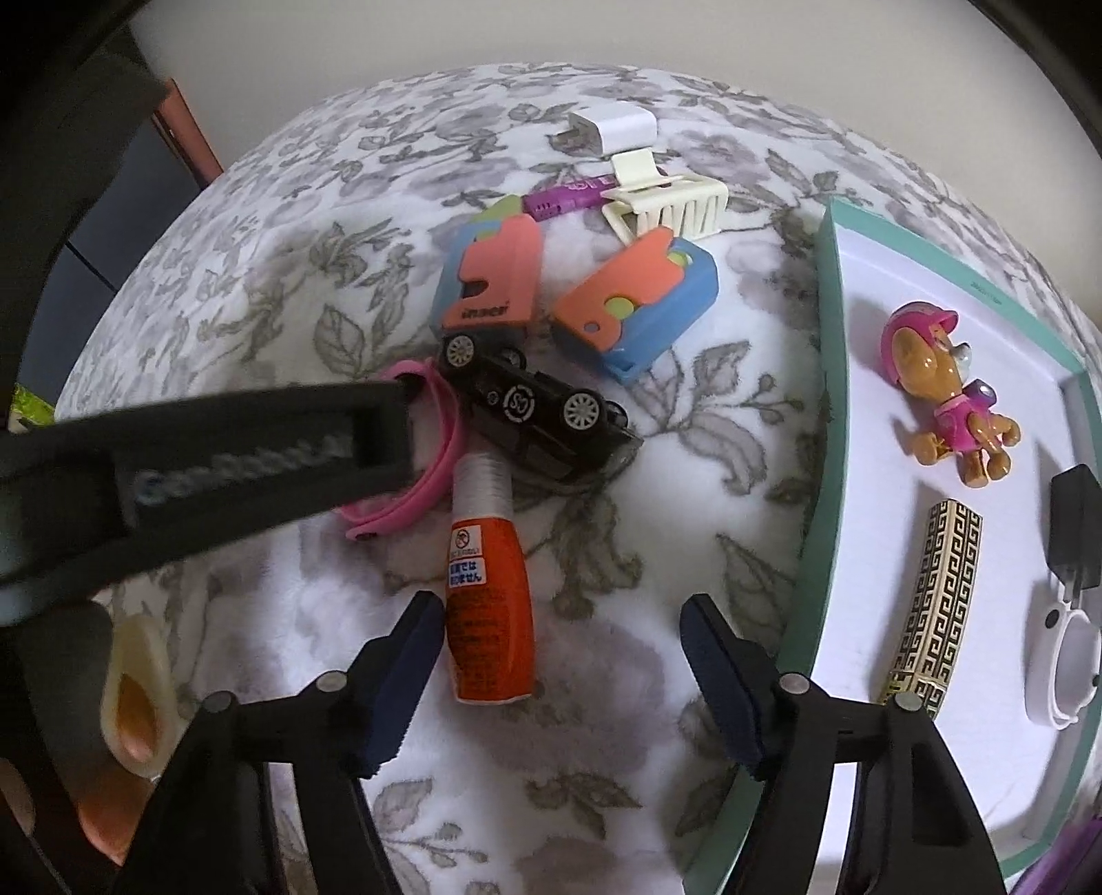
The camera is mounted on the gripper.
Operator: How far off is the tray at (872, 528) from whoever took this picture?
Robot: Looks like 11.8 centimetres.
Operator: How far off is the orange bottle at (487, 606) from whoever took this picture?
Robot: Looks like 11.0 centimetres.
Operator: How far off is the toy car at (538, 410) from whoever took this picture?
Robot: Looks like 11.5 centimetres.
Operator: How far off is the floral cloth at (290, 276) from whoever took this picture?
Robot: Looks like 20.2 centimetres.
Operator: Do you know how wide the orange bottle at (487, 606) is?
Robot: Looks like 2.3 centimetres.
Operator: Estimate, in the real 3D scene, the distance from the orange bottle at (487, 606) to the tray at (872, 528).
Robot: Somewhere around 13.0 centimetres.
